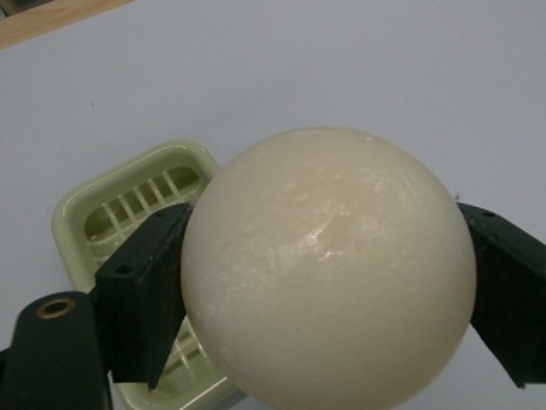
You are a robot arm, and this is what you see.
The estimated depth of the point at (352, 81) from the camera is 25.8cm.
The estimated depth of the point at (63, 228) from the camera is 18.1cm.
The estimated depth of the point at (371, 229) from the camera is 7.1cm.
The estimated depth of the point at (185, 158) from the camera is 20.0cm.
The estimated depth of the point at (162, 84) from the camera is 26.2cm.
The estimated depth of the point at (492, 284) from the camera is 7.8cm.
